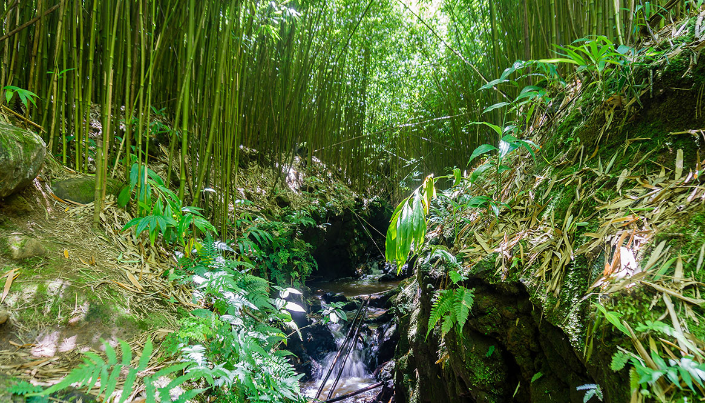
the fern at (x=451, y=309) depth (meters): 1.570
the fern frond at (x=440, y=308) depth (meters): 1.590
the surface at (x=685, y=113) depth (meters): 1.379
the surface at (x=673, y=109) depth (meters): 1.410
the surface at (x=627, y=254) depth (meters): 1.178
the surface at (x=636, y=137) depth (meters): 1.477
